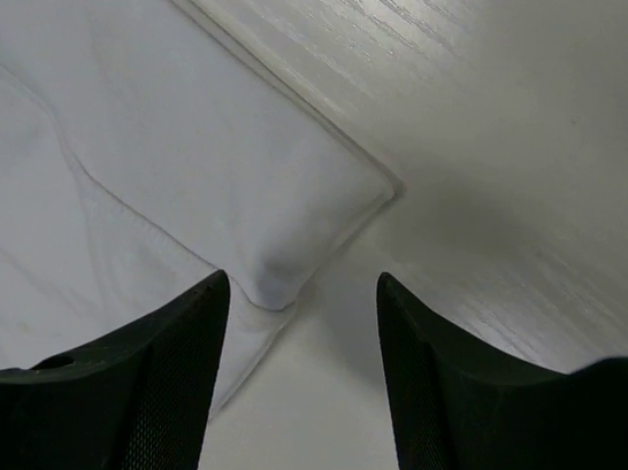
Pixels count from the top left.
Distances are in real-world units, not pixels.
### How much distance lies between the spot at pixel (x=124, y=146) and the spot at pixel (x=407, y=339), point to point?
A string stretched from the spot at pixel (x=124, y=146) to the spot at pixel (x=407, y=339) would measure 13 centimetres.

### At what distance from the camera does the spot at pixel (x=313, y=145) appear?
Seen from the camera, the spot at pixel (x=313, y=145) lies at a depth of 15 centimetres.

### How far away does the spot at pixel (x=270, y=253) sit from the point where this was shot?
From the viewpoint of this photo, the spot at pixel (x=270, y=253) is 17 centimetres away.

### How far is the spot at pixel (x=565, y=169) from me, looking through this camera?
The camera is separated from the spot at pixel (x=565, y=169) by 13 centimetres.

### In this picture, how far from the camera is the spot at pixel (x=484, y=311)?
The distance between the lens and the spot at pixel (x=484, y=311) is 15 centimetres.

